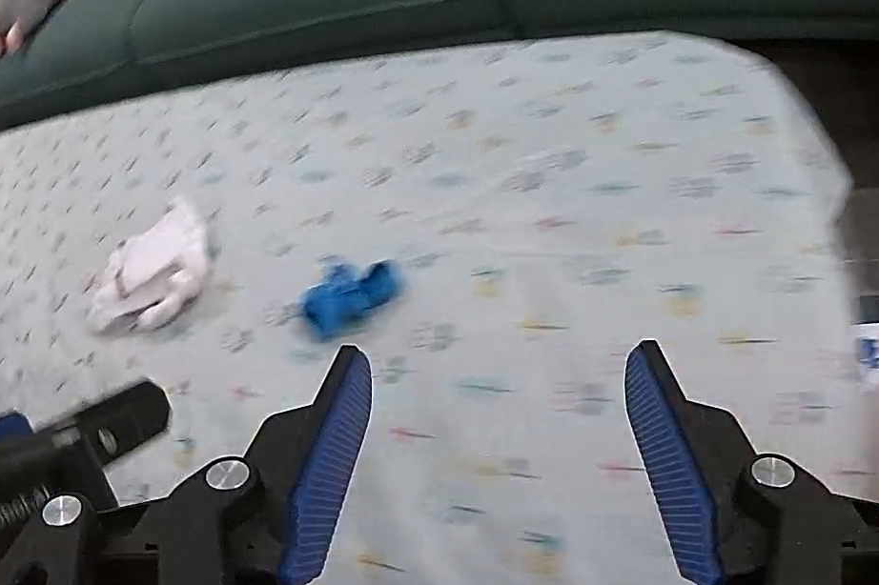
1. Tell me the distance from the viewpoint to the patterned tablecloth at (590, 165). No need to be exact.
34 centimetres
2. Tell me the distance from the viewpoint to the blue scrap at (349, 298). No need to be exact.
29 centimetres
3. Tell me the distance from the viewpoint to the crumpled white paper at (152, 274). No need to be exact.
32 centimetres
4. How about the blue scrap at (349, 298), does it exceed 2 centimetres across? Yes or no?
yes
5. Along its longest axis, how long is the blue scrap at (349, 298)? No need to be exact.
6 centimetres
